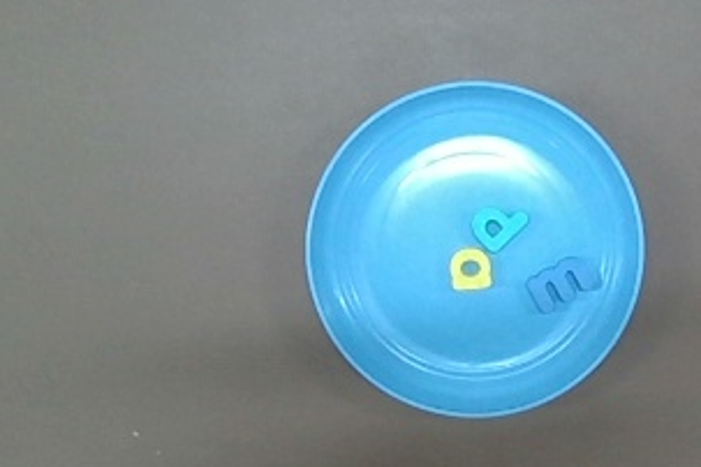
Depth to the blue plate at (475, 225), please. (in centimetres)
53.8 centimetres
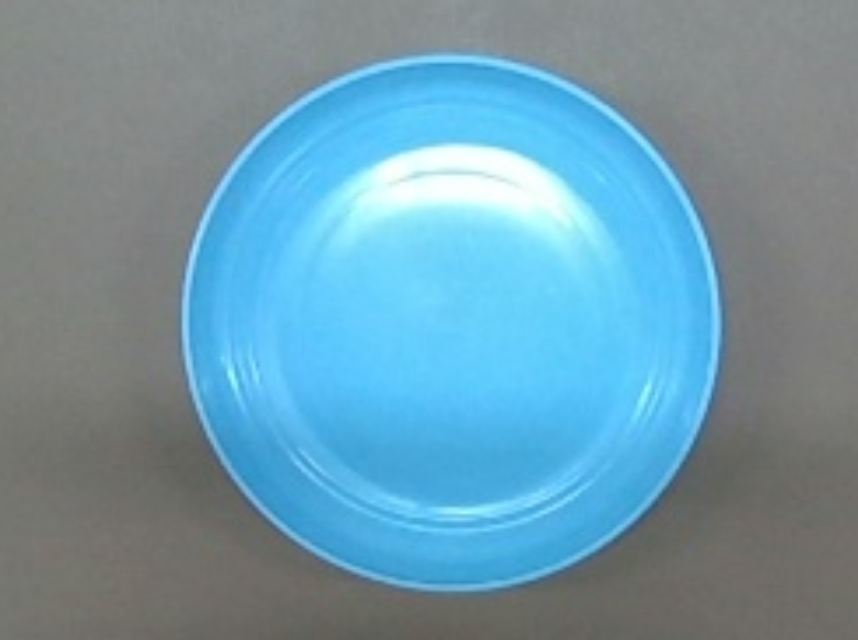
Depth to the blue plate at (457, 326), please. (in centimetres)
51.5 centimetres
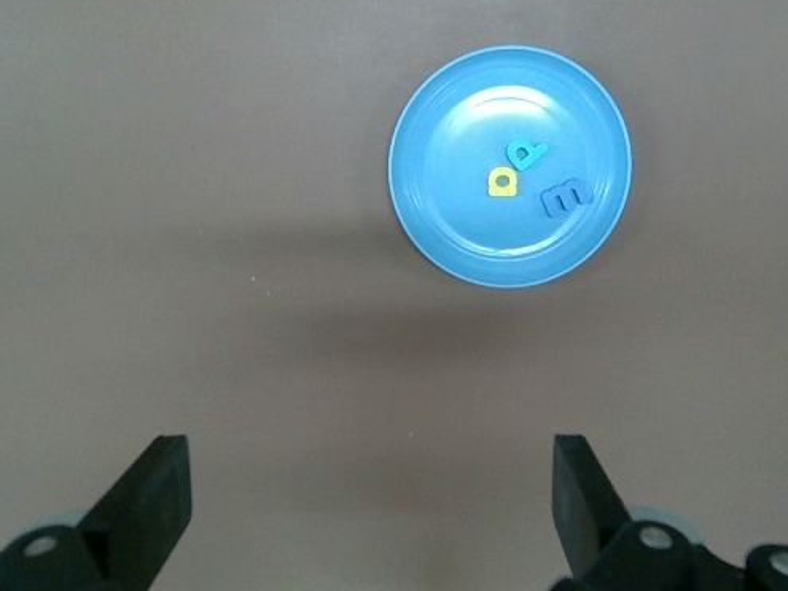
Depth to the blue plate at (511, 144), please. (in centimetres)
51.3 centimetres
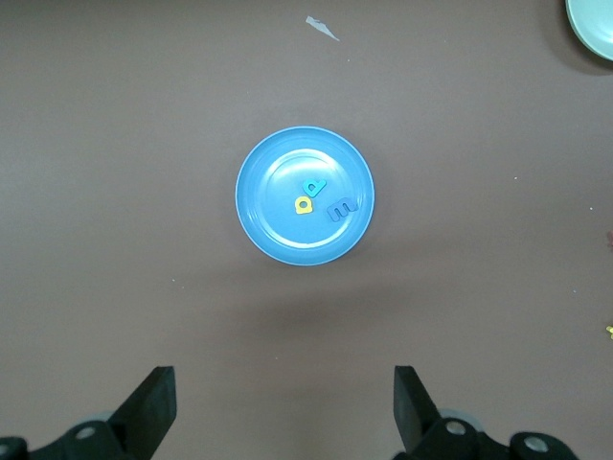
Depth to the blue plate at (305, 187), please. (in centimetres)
53.9 centimetres
